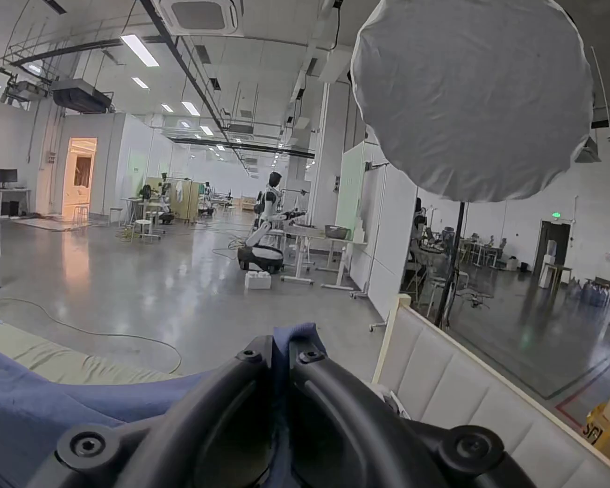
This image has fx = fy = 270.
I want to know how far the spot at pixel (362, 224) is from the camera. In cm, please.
About 389.9 cm.

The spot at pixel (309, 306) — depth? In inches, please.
About 119.7 in.

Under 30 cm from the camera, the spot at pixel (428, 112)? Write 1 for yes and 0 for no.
0

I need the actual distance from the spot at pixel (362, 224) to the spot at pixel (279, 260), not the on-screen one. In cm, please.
About 134.0 cm.

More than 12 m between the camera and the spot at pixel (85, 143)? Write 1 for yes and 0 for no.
0

